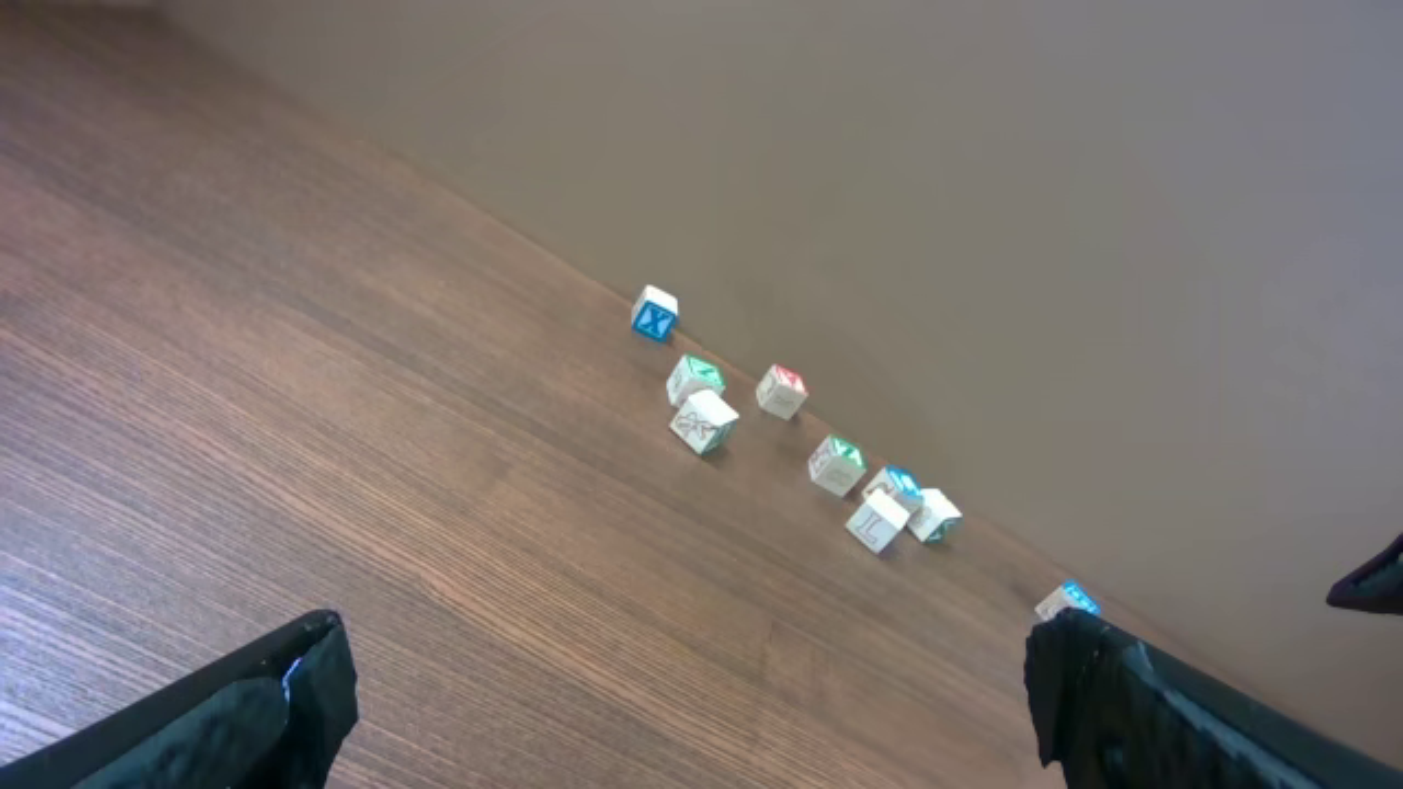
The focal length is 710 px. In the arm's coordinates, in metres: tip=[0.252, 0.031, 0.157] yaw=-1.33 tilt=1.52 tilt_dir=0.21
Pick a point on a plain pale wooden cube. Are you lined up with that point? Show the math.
Plain pale wooden cube: pixel (880, 518)
Where the gripper would land if lowered vertically: below the image
Error right in the image ~ 0.231 m
Error up in the image ~ 0.329 m
Image right, in the arm's axes = (cos(yaw), sin(yaw)) = (cos(-1.33), sin(-1.33)) = (0.238, -0.971)
Image up, in the arm's axes = (-sin(yaw), cos(yaw)) = (0.971, 0.238)
Move = error right * image right + error up * image up = 0.231 * (0.238, -0.971) + 0.329 * (0.971, 0.238) = (0.374, -0.146) m
Target = tip + move = (0.252, 0.031) + (0.374, -0.146) = (0.626, -0.115) m
Length of the move = sqrt(0.374**2 + (-0.146)**2) = 0.401 m
Lined up (within 0.02 m)? 0.401 >= 0.02, so no
